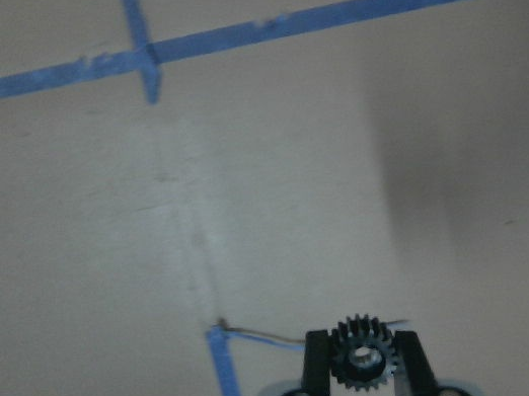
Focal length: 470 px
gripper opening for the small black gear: 1.9 centimetres
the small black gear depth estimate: 14.7 centimetres
